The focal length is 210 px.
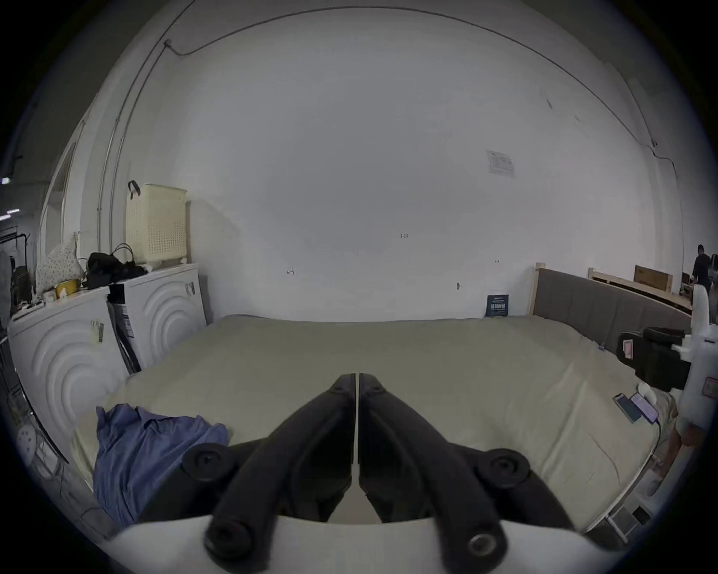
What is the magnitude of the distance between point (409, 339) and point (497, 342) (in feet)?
1.351

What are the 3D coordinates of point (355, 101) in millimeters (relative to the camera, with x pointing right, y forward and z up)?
(-22, 949, 1119)

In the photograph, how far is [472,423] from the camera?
402 millimetres

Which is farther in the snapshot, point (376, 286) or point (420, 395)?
point (376, 286)

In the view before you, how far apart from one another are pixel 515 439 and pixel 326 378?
1.849 feet

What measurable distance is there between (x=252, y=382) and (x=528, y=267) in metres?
1.627

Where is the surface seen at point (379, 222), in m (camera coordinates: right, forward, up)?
(0.107, 1.106, 0.351)

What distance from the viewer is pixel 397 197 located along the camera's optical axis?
107.5cm

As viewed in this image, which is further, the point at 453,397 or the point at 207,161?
the point at 207,161

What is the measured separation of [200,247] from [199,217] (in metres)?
0.204

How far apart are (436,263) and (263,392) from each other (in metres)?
1.039

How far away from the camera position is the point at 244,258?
116.1 cm

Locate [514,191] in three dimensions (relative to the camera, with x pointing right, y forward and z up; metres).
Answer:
(0.991, 1.030, 0.618)

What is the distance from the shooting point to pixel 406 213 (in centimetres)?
109.2

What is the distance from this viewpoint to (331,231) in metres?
1.121

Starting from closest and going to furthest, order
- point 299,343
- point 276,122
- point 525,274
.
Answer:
point 299,343
point 276,122
point 525,274

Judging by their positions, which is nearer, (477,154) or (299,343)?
(299,343)

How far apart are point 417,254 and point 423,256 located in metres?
0.042

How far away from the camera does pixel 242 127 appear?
983mm

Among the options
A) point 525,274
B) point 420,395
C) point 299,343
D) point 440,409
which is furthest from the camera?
point 525,274

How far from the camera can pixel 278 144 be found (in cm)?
101.6

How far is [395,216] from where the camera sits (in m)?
1.096

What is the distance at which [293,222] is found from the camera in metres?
1.114
